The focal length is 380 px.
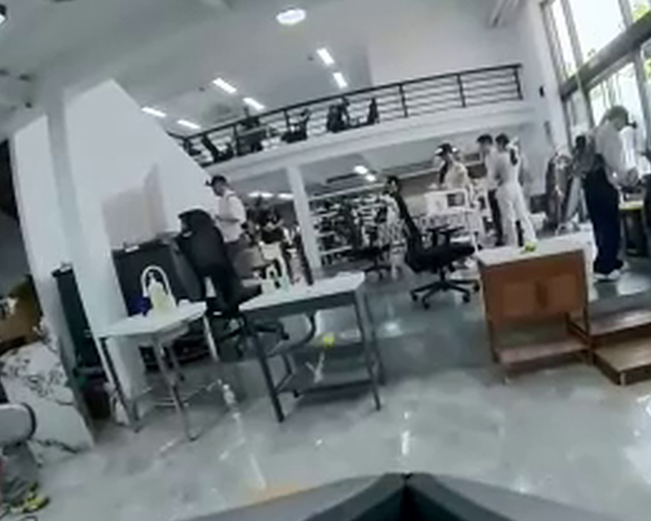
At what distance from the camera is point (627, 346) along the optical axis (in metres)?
1.806

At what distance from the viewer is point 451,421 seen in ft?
6.110

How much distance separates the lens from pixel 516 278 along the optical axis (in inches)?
77.49

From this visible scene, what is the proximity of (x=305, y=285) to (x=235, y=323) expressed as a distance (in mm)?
1228

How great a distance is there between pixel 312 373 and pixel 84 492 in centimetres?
165.3

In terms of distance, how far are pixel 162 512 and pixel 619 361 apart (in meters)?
2.609

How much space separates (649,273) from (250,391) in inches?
136.78

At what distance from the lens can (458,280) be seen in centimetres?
332.8

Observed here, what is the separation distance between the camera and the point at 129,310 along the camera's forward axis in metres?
3.140

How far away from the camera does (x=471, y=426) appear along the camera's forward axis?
1.756m

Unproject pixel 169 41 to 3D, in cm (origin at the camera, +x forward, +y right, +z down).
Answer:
(254.4, -117.0, -157.2)

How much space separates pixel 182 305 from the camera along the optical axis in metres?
2.735

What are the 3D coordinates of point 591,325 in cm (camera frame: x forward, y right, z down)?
(203.5, 171.4, 41.7)

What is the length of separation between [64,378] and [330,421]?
6.543ft

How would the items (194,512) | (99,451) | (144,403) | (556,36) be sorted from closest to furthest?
(194,512), (99,451), (144,403), (556,36)

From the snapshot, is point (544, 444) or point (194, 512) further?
point (194, 512)

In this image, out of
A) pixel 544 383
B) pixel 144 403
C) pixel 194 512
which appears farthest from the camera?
pixel 144 403

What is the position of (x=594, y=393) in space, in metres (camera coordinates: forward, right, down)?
(1.640, 1.439, 0.727)

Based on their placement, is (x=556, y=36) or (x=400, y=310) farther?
(x=556, y=36)

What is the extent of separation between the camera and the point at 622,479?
1031 millimetres

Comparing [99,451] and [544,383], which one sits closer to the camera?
[544,383]

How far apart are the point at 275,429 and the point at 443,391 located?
3.613 ft

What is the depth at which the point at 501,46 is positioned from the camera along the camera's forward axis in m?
4.940
